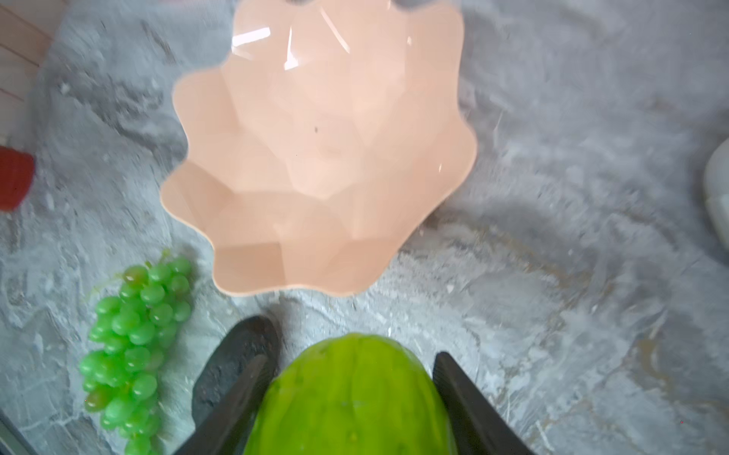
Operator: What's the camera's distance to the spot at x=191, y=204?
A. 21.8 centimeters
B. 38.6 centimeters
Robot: A.
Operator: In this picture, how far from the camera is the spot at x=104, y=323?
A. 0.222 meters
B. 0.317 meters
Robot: A.
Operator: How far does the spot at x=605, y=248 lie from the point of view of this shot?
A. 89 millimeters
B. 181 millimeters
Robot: B.
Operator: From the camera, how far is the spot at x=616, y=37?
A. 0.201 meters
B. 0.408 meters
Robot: A.
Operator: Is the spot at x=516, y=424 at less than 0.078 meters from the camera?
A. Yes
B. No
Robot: B.
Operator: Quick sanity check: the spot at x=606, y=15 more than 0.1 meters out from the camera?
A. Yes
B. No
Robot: A.
